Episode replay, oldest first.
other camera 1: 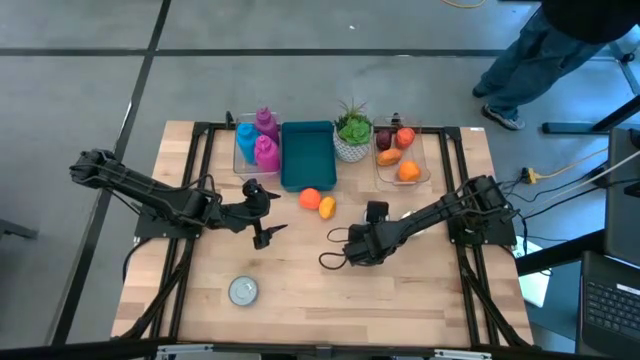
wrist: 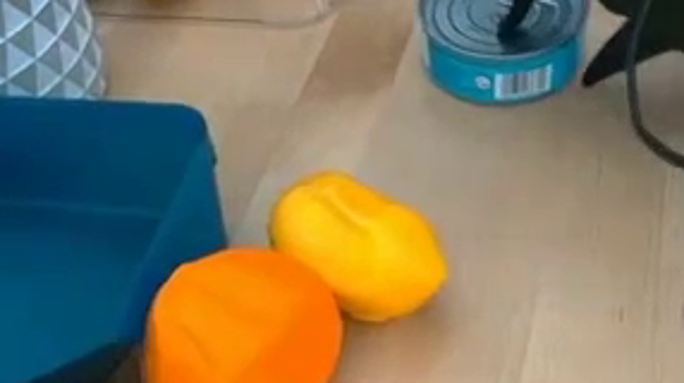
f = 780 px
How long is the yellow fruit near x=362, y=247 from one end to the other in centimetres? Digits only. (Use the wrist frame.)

7.6

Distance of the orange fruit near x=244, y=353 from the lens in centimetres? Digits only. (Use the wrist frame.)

27.4

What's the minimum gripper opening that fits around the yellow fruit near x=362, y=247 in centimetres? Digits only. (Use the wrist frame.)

4.5

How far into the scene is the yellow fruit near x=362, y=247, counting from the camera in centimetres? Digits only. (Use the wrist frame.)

31.3

